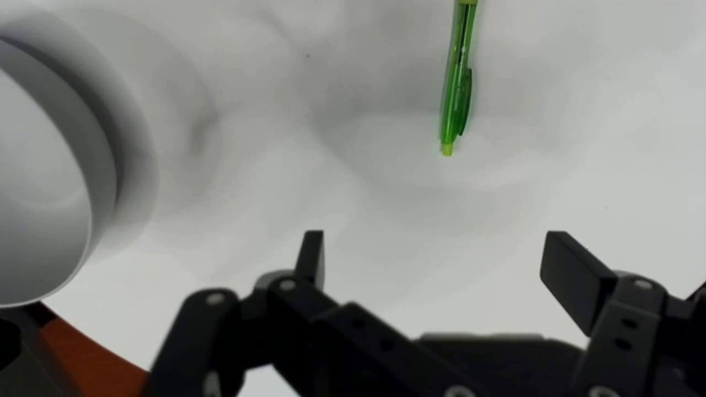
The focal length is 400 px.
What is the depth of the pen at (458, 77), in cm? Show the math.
Real size ≈ 1.6 cm
Endpoints: (445, 76), (472, 79)
Apparent size = sqrt((472 - 445)^2 + (79 - 76)^2) = 27 px
Distance = focal length * real size / apparent size = 400 * 1.6 / 27 = 23.7 cm
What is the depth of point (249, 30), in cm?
23.6
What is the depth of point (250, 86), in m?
0.251
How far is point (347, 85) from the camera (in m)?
0.248
